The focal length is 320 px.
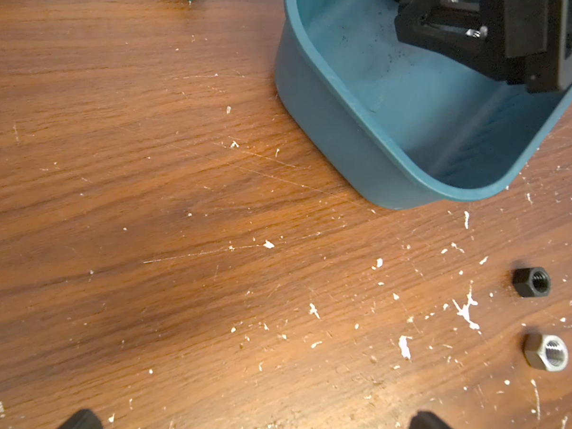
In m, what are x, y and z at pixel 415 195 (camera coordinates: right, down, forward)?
(0.071, -0.009, 0.190)

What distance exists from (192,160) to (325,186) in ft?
0.30

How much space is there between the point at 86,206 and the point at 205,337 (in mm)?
101

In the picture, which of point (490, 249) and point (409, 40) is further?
point (490, 249)

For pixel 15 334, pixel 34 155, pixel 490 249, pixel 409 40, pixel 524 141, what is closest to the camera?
pixel 15 334

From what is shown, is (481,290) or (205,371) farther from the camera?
(481,290)

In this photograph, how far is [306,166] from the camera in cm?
23.0

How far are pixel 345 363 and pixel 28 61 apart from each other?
0.27 meters

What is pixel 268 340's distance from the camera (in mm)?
195

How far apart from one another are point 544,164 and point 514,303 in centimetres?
11.9

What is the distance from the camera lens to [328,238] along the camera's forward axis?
0.22m

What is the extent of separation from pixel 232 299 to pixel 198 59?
0.505 feet

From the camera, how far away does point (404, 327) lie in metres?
0.23

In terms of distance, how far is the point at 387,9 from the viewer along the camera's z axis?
0.924 feet

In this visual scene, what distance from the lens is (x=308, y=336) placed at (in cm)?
20.4

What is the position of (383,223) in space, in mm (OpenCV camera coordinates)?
(68, 7, 239)

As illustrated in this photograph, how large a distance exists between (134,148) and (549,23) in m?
0.21

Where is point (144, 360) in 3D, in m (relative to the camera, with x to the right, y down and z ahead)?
(-0.081, 0.078, 0.170)

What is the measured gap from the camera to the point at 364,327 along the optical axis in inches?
8.55

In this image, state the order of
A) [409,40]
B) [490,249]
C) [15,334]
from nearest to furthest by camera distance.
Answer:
[15,334] < [409,40] < [490,249]

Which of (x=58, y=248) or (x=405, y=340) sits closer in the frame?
(x=58, y=248)

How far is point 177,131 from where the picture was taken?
20.6cm

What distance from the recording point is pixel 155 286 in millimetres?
181
